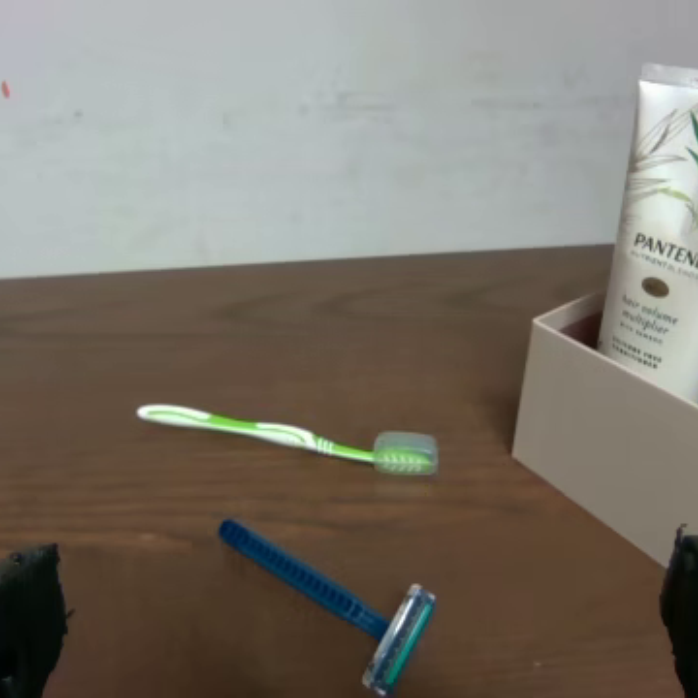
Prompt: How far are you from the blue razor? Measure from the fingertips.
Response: My estimate: 18.3 centimeters.

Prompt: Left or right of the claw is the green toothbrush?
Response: Right, as far as I can tell.

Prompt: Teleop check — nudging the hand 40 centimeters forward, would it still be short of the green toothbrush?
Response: No

